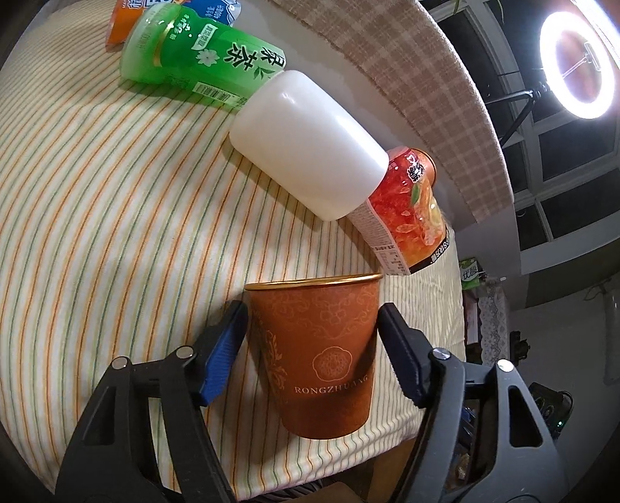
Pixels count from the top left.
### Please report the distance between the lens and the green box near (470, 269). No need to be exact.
about 72cm

